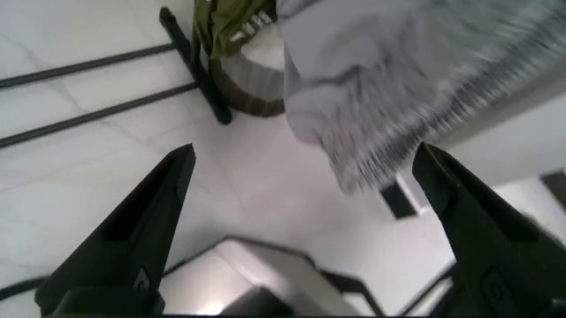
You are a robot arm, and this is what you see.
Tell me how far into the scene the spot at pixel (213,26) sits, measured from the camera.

42.3cm

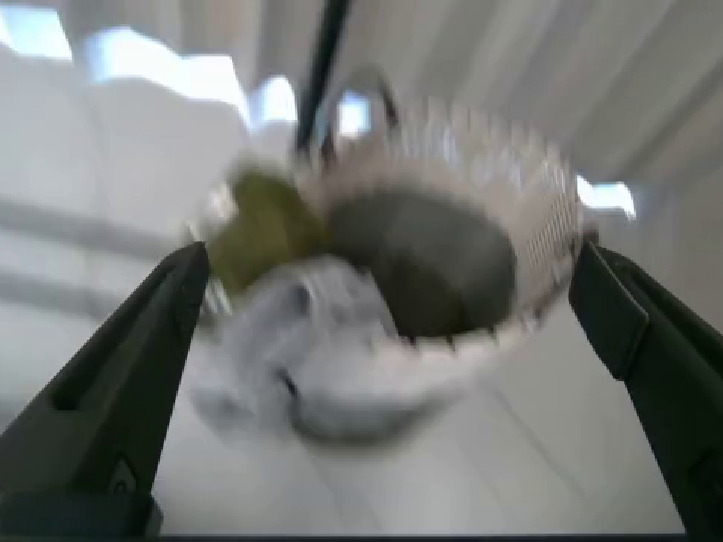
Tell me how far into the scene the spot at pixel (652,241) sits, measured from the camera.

119.8cm

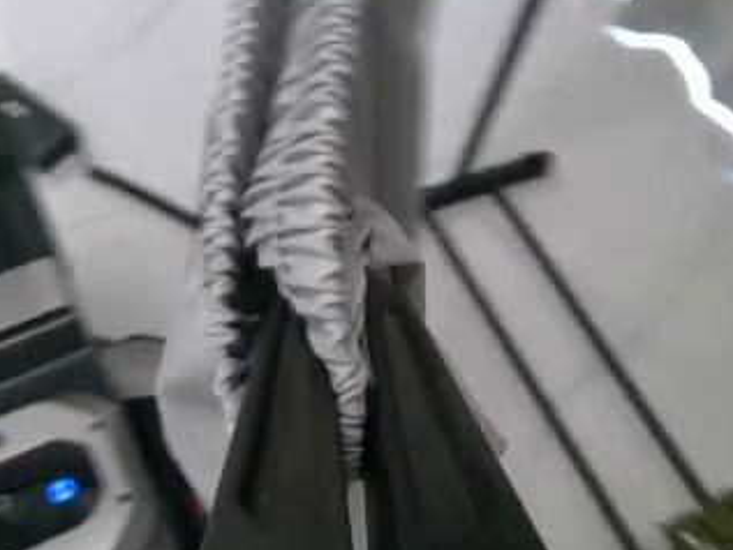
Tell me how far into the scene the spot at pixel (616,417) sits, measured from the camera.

119.5cm

